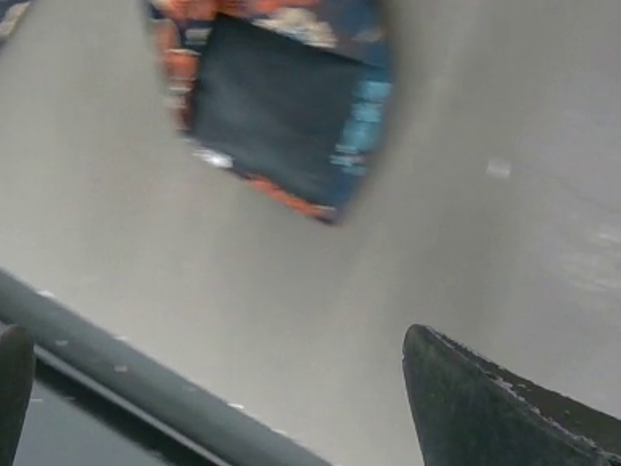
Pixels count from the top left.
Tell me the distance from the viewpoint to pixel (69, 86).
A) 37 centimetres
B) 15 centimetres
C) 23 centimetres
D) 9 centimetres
C
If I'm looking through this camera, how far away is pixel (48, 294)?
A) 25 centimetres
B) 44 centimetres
A
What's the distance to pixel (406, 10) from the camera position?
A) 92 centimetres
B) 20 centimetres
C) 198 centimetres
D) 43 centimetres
B
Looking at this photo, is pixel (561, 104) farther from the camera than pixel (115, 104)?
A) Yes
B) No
B
